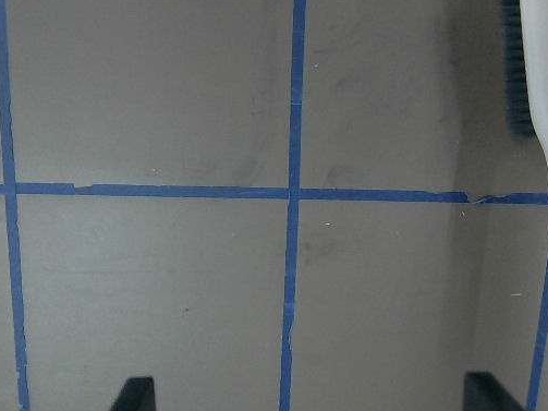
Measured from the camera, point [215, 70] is 16 in away.
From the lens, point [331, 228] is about 18 in away.
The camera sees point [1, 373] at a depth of 19 in.
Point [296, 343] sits 19 in from the camera.
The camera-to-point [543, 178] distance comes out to 18 in.
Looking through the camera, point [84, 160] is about 17 in away.
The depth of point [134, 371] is 19 in.
